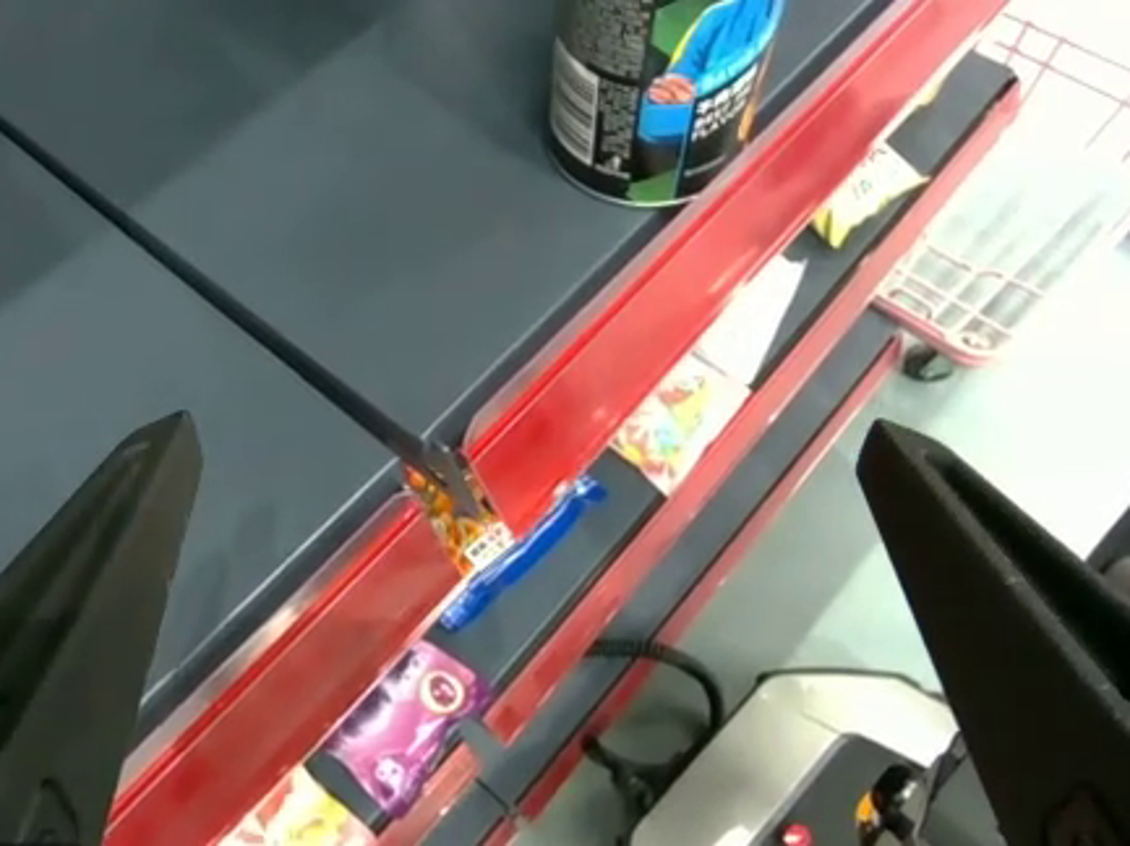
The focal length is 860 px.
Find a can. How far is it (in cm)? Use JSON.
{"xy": [661, 61], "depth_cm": 23.1}
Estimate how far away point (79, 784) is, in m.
0.088
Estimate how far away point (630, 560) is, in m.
0.678
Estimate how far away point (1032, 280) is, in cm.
132.7
